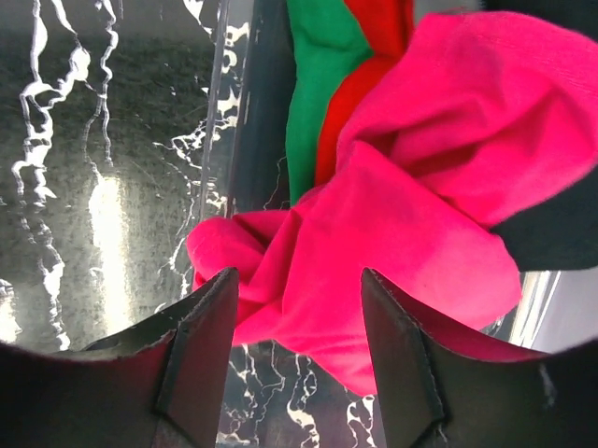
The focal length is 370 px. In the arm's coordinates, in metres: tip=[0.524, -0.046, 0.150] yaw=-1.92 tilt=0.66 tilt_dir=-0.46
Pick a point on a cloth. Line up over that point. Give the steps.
Cloth: at (478, 128)
Where the gripper would land: (295, 261)
Gap right in the image ≈ 0.067 m
Gap up in the image ≈ 0.058 m
Image right, in the arm's axes = (cos(yaw), sin(yaw)) = (cos(-1.92), sin(-1.92)) = (-0.342, -0.940)
Image up, in the arm's axes = (-sin(yaw), cos(yaw)) = (0.940, -0.342)
Move = gap right × image right + gap up × image up = 0.067 × (-0.342, -0.940) + 0.058 × (0.940, -0.342) = (0.032, -0.083) m
New position = tip + move = (0.524, -0.046) + (0.032, -0.083) = (0.556, -0.129) m
Distance to move = √(0.032² + (-0.083)²) = 0.089 m
Already lined up (within 0.02 m)? 0.089 ≥ 0.02, so no
